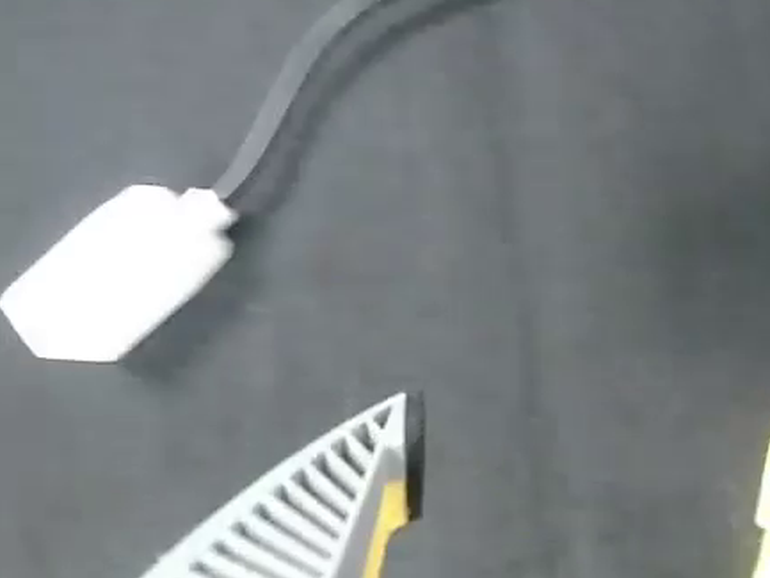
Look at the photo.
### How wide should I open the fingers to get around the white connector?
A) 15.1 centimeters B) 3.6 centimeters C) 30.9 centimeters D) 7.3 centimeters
B) 3.6 centimeters

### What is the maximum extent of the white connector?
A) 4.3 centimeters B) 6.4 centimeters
B) 6.4 centimeters

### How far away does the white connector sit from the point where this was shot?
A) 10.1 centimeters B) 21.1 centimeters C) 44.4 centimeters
B) 21.1 centimeters

